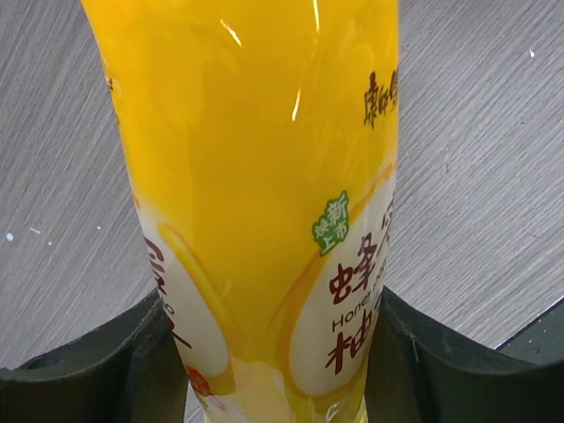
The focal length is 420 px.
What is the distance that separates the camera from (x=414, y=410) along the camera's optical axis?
3.07 inches

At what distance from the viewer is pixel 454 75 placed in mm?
258

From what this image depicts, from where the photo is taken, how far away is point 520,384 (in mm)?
44

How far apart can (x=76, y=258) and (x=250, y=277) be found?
0.336 meters

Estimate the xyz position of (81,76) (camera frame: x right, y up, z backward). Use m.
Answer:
(-0.152, 0.103, -0.322)

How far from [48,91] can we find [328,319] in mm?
335

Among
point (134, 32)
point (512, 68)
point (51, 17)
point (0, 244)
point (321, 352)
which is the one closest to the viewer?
point (134, 32)

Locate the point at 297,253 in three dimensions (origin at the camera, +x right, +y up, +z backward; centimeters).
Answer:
(0.3, -0.7, -7.3)

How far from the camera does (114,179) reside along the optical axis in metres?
0.335

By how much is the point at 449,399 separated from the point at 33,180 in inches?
14.96

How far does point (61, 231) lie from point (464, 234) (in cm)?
32.2

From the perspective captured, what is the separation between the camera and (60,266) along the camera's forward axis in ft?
1.207

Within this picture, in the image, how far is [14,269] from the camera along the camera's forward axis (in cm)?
38.2

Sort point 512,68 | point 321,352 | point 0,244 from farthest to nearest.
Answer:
point 0,244
point 512,68
point 321,352

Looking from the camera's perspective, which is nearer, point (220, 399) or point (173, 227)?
point (173, 227)

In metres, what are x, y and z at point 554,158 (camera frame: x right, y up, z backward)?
(0.167, 0.033, -0.253)

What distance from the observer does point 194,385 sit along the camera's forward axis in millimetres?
108

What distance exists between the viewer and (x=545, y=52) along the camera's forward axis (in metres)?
0.244

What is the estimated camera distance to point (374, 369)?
0.363 ft

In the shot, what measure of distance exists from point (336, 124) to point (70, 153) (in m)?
0.330

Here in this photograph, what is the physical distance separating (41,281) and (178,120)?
1.259 ft

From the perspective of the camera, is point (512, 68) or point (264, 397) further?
point (512, 68)
